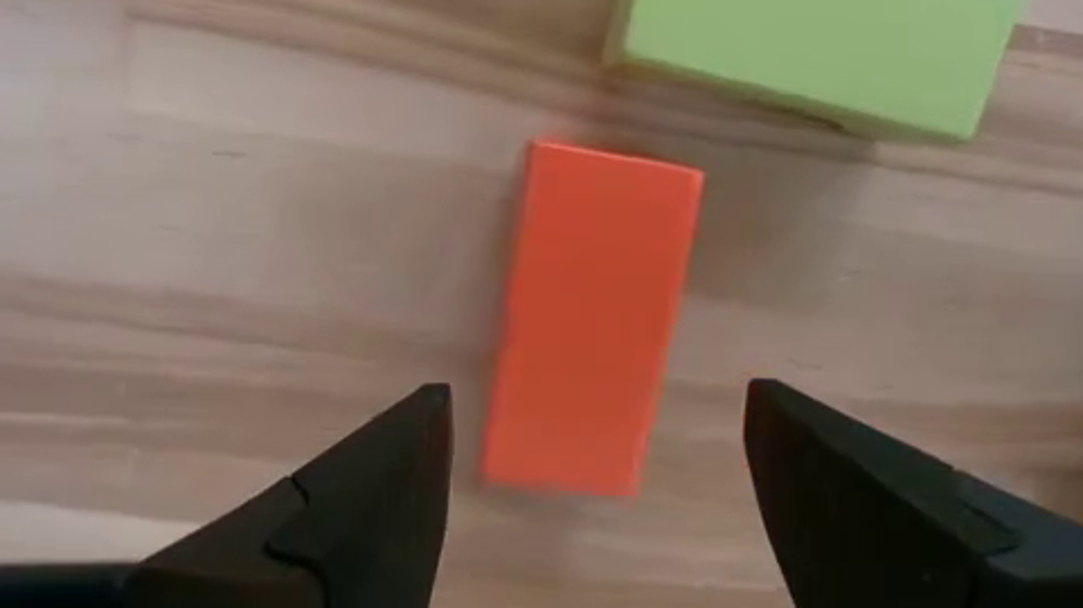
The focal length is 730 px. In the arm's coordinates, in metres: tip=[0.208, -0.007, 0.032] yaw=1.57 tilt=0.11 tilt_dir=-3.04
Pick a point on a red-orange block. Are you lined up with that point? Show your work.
Red-orange block: at (611, 206)
Spot straight below the gripper: (599, 363)
Offset right in the picture: about 0.001 m
Offset up in the picture: about 0.027 m
Picture right, in the arm's axes = (cos(yaw), sin(yaw)) = (cos(1.57), sin(1.57)) = (0.001, 1.000)
Picture up, in the arm's axes = (-sin(yaw), cos(yaw)) = (-1.000, 0.001)
Move = offset right * picture right + offset up * picture up = 0.001 * (0.001, 1.000) + 0.027 * (-1.000, 0.001) = (-0.027, 0.001) m
New position = tip + move = (0.208, -0.007) + (-0.027, 0.001) = (0.181, -0.006) m
Distance to move = sqrt((-0.027)^2 + 0.001^2) = 0.027 m
Lined up (within 0.02 m)? 0.027 >= 0.02, so no
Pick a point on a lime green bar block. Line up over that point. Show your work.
Lime green bar block: at (818, 5)
Spot straight below the gripper: (599, 363)
Offset right in the picture: about 0.033 m
Offset up in the picture: about 0.059 m
Picture right, in the arm's axes = (cos(yaw), sin(yaw)) = (cos(1.57), sin(1.57)) = (0.001, 1.000)
Picture up, in the arm's axes = (-sin(yaw), cos(yaw)) = (-1.000, 0.001)
Move = offset right * picture right + offset up * picture up = 0.033 * (0.001, 1.000) + 0.059 * (-1.000, 0.001) = (-0.059, 0.033) m
New position = tip + move = (0.208, -0.007) + (-0.059, 0.033) = (0.149, 0.026) m
Distance to move = sqrt((-0.059)^2 + 0.033^2) = 0.068 m
Lined up to begin with (within 0.02 m)? 0.068 >= 0.02, so no
